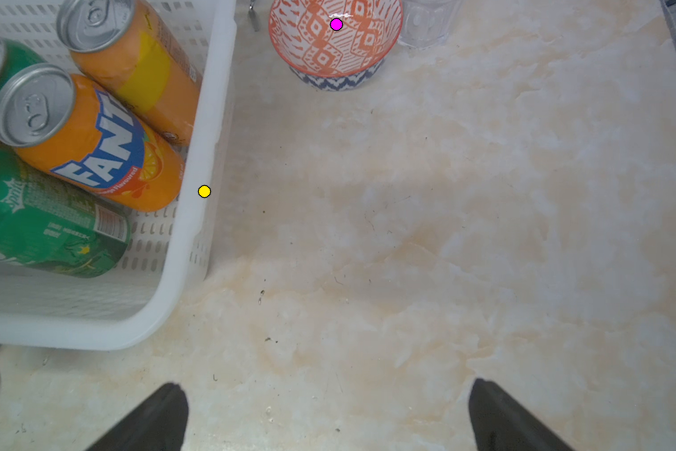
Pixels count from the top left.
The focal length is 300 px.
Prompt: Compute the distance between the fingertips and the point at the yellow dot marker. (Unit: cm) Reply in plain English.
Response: The point at the yellow dot marker sits 12.2 centimeters from the gripper's fingertips.

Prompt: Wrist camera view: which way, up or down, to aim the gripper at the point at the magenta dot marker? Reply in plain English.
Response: For the fingers to point right at the point at the magenta dot marker, the wrist-cam view says move up.

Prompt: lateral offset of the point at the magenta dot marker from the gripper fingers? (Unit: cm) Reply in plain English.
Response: The left/right gap between the gripper fingers and the point at the magenta dot marker measures 0.3 centimeters to the right.

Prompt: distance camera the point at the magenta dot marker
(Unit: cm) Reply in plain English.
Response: Measured from the camera, the point at the magenta dot marker is 30.2 centimeters away.

